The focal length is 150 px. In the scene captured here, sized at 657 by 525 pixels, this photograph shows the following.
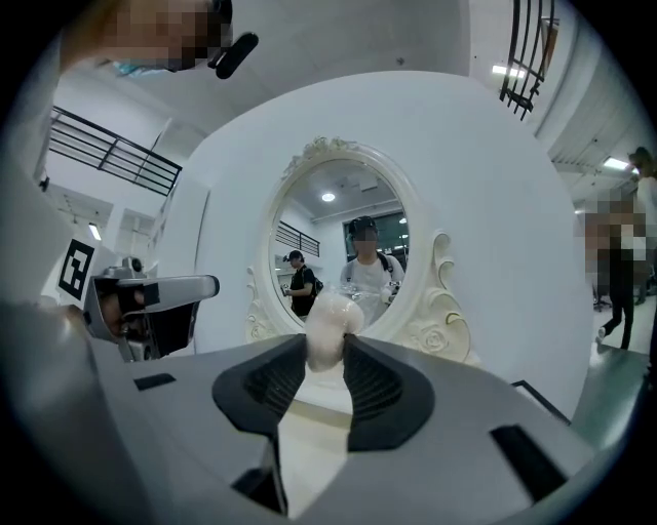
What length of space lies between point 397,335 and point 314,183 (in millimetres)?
543

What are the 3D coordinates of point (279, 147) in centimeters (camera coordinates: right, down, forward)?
(-25.1, -56.1, 66.0)

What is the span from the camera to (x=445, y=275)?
0.286 meters

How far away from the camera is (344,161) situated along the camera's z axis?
47.4cm

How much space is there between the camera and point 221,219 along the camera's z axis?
2.558 ft

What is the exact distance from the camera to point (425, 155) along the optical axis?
0.358m

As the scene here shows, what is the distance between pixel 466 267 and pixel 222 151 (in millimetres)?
1830

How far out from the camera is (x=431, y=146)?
0.355m

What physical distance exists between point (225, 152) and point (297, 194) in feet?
3.742

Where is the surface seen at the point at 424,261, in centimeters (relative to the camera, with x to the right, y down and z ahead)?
(20.3, 0.6, 30.3)

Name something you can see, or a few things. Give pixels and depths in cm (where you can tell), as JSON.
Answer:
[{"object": "sponge", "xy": [327, 330], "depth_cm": 10.7}, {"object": "oval mirror", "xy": [339, 255]}]

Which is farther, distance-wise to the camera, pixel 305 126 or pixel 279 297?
pixel 305 126

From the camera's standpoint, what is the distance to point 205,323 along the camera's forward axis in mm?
695

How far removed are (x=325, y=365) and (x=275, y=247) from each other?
1.681ft

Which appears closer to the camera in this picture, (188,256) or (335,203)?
(335,203)

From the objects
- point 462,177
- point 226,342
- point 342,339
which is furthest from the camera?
point 226,342

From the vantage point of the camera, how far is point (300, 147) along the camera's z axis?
1.915 ft

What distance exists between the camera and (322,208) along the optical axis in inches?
20.59
